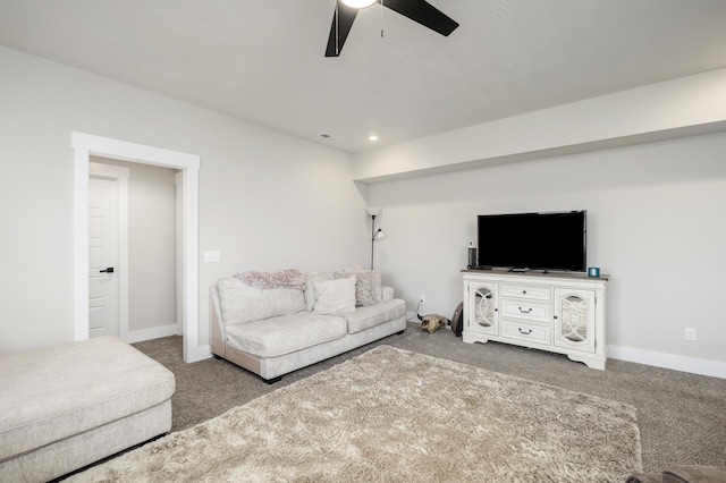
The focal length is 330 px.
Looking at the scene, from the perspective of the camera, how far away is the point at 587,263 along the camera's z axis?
371 cm

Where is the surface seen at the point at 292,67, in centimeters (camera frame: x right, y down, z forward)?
(-57, -140, 270)

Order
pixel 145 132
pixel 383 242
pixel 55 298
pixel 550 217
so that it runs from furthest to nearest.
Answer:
1. pixel 383 242
2. pixel 550 217
3. pixel 145 132
4. pixel 55 298

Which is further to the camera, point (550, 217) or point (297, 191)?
point (297, 191)

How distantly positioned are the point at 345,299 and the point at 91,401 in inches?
98.0

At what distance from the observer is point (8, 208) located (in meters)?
2.46

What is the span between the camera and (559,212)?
12.0 ft

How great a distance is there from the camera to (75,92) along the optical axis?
2748mm

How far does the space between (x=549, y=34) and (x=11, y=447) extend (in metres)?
3.75

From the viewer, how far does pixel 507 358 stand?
3.55 metres

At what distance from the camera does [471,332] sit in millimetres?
4113

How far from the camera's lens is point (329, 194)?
5.00 metres

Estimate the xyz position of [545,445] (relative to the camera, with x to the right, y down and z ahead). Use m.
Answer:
(1.09, 1.21, 2.00)

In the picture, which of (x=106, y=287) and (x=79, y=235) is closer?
(x=79, y=235)

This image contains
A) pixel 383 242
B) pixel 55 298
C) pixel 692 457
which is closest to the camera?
pixel 692 457

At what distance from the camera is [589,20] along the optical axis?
83.3 inches

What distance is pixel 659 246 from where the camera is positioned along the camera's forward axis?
335cm

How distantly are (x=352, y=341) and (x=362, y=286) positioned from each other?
0.79 meters

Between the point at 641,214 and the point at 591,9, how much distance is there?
2.34 m

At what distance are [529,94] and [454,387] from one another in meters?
2.75

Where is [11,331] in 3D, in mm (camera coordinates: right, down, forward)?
(-2594, 666, 2475)

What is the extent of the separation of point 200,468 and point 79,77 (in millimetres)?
3119
